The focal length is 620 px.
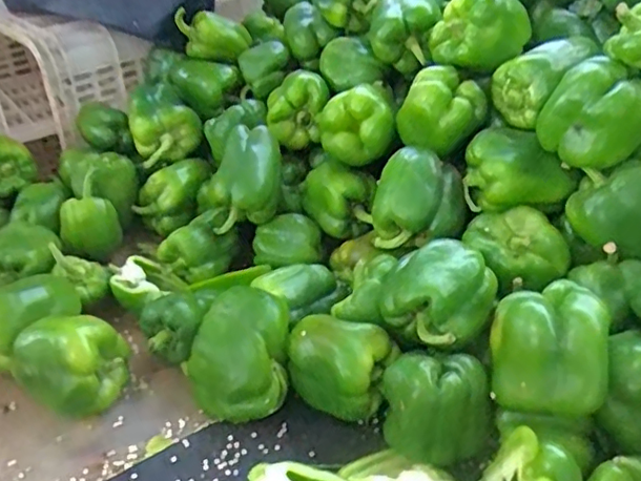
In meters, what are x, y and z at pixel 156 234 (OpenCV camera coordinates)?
(-0.230, -0.008, 0.866)

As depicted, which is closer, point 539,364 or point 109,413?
point 539,364

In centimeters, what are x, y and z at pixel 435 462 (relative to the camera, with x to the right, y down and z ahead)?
(9.8, 18.9, 52.6)

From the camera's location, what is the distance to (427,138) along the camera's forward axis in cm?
67.4

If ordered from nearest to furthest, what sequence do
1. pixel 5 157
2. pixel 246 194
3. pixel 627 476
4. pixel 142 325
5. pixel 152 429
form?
pixel 627 476 → pixel 152 429 → pixel 142 325 → pixel 246 194 → pixel 5 157

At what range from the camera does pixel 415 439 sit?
0.524m

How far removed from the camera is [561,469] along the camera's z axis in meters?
0.446

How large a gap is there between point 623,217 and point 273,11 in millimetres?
685

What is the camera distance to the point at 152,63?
940 millimetres

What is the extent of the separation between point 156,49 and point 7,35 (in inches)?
10.97

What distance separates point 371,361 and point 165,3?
802mm

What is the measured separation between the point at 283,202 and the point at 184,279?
15.4 centimetres

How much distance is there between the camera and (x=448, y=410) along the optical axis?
510mm

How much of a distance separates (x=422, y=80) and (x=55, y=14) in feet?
2.190

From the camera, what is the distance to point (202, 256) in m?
0.737

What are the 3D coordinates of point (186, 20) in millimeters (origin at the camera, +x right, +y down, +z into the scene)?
(-186, -305, 857)

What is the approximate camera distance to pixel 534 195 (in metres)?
0.641

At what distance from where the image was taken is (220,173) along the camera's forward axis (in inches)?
29.02

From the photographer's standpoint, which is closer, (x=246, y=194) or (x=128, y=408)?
(x=128, y=408)

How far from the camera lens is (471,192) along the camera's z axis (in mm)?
665

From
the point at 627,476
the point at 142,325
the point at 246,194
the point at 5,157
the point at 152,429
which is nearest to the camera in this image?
the point at 627,476

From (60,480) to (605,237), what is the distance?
54.5 centimetres

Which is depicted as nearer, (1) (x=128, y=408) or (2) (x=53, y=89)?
(1) (x=128, y=408)
